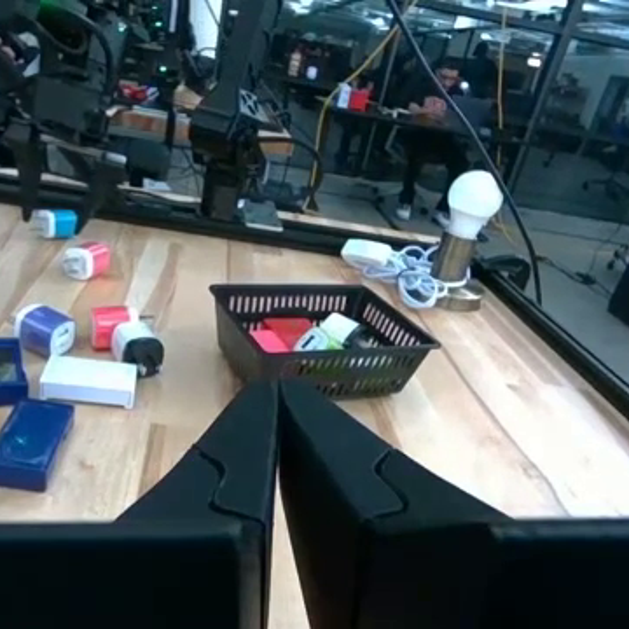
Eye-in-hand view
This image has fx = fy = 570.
Q1. Does a forward translation of 0.07 m leave the gripper's fingertips short of the point level with the blue block near column 23, row 451?
(a) No
(b) Yes
A1. b

Q2. Quick check: is the blue block near column 23, row 451 left or right of the hand in the frame?
(a) right
(b) left
A2. b

